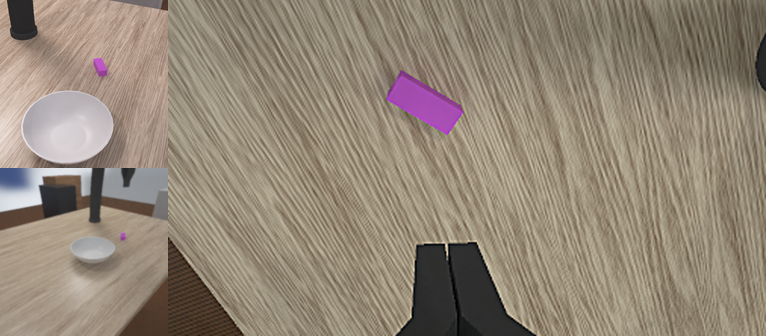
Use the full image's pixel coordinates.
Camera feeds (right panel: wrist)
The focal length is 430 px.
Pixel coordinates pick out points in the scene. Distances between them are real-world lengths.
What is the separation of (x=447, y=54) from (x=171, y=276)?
1.408 m

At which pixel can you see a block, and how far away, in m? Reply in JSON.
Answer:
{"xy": [424, 101], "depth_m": 0.341}

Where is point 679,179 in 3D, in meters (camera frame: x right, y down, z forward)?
(0.186, 0.009, 0.429)

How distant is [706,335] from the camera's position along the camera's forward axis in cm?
52.2

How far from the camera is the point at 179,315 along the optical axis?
4.460ft

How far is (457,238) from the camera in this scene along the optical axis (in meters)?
0.426

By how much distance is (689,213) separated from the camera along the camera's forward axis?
0.448 m

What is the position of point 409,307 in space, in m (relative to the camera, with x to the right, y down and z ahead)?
(-0.063, 0.146, 0.456)

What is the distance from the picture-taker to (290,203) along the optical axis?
38.4 centimetres

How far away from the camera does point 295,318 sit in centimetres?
44.3

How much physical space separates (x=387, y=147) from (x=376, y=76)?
6.4cm

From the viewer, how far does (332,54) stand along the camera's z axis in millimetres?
332

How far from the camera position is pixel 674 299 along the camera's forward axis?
49.3cm
